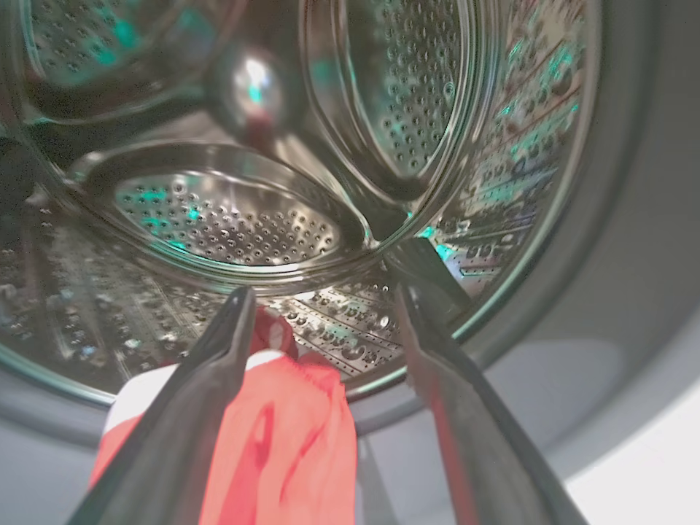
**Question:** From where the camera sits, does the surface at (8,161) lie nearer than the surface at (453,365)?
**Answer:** no

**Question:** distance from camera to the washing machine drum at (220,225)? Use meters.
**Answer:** 0.47 meters

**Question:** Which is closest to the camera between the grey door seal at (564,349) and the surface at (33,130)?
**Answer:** the grey door seal at (564,349)

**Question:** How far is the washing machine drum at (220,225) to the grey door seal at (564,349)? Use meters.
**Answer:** 0.42 meters

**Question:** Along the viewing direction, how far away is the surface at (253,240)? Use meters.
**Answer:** 0.48 meters

